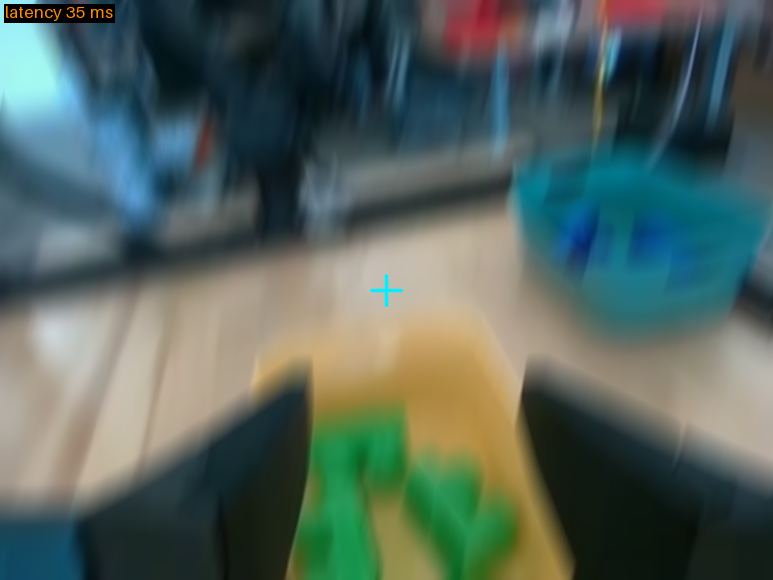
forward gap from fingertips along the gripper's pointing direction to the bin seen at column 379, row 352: 0.218 metres
